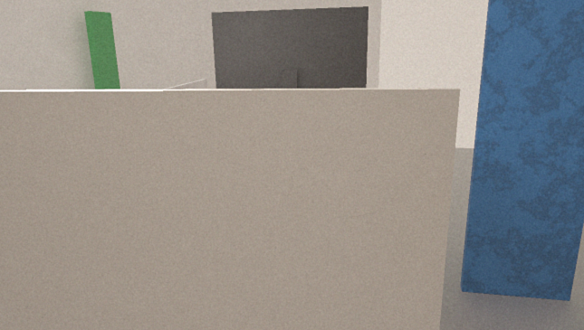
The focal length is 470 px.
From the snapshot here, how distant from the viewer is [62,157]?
89.8 centimetres

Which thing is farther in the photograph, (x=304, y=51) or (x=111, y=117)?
(x=304, y=51)

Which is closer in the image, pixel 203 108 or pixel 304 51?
pixel 203 108

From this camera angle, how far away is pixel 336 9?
1.837m

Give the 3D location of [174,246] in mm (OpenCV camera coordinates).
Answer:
(-227, 157, 902)

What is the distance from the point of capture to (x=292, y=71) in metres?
1.885

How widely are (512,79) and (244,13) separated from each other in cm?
124.4

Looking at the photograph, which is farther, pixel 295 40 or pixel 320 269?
pixel 295 40

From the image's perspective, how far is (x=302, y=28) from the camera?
1865mm

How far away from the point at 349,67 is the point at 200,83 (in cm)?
87.5

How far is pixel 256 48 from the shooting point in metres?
1.898

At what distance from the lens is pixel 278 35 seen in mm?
1879

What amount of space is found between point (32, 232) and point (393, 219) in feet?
2.395

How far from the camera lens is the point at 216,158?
0.837m

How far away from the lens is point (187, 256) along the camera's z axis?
2.957ft

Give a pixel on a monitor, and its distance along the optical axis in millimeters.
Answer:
(291, 48), 1888 millimeters

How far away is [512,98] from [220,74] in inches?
52.41

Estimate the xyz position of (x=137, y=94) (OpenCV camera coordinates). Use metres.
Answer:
(-0.274, -0.125, 0.834)
